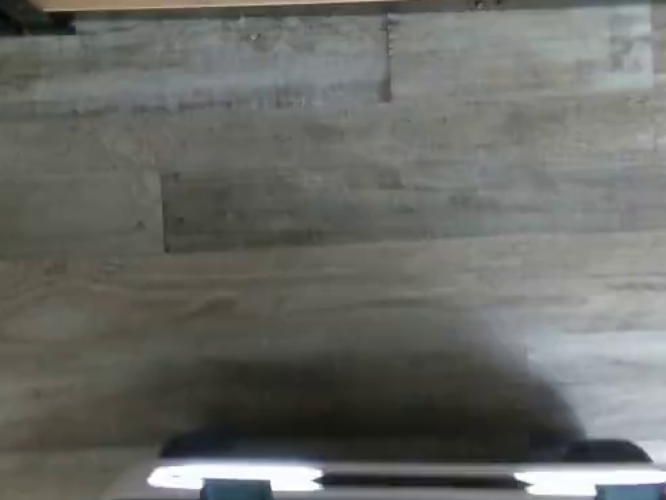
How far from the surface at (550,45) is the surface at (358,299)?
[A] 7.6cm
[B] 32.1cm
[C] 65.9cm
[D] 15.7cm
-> B
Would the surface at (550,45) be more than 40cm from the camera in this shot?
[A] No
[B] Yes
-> B
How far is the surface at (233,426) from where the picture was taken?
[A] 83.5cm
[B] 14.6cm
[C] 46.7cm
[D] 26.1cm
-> A
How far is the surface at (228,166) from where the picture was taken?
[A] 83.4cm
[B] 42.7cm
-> A
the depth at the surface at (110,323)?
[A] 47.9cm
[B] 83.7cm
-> B
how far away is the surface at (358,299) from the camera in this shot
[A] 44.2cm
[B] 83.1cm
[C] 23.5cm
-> B
